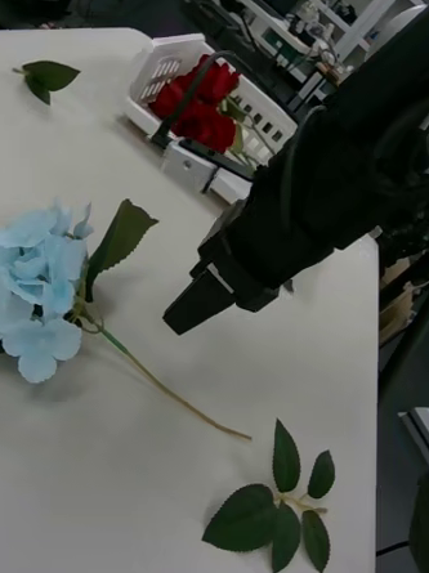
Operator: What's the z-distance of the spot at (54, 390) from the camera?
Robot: about 38.1 centimeters
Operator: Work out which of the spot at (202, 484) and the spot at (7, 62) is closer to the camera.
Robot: the spot at (202, 484)
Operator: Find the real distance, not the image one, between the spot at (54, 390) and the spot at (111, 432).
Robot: about 5.3 centimeters
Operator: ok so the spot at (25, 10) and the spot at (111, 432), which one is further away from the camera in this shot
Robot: the spot at (25, 10)
